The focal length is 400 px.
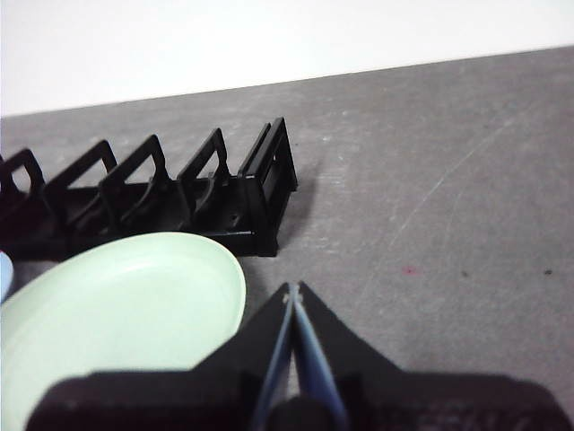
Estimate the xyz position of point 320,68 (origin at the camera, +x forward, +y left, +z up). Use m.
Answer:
(0.756, -0.049, 0.272)

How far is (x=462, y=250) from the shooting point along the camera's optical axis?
0.309 m

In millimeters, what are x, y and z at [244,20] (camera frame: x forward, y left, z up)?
(734, 90, 350)

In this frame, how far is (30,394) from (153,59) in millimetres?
690

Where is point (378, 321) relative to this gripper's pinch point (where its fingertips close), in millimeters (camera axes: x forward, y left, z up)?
(145, -55, -41)

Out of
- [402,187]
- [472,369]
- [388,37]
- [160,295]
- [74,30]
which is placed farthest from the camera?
[74,30]

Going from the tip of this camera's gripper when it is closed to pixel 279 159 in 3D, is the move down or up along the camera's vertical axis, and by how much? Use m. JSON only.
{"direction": "up", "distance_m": 0.082}

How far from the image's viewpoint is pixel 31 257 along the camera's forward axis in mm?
406

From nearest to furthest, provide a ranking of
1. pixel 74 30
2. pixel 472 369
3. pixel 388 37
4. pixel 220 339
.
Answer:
1. pixel 472 369
2. pixel 220 339
3. pixel 388 37
4. pixel 74 30

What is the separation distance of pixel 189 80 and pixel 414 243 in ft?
2.120

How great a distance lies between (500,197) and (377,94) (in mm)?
321

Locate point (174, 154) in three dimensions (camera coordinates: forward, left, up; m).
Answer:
(0.574, 0.170, 0.084)

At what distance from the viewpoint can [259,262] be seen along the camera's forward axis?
0.344 m

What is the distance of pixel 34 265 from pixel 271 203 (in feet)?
0.813

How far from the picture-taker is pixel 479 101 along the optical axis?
1.740 feet

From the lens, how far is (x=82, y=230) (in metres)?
0.400

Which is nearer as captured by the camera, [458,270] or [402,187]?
[458,270]

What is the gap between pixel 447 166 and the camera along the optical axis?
0.413m

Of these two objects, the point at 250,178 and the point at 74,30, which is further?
the point at 74,30

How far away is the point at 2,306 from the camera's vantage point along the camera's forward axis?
0.316 meters

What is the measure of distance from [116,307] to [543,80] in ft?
1.944

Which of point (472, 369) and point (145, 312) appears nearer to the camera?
point (472, 369)

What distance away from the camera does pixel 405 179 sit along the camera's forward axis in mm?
408

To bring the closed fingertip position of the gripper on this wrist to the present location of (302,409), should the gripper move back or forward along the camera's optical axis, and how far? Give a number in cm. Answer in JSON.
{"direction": "back", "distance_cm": 4.4}

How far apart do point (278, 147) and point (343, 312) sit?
0.173 meters

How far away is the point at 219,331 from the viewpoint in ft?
0.939

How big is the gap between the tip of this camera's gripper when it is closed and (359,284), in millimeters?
184
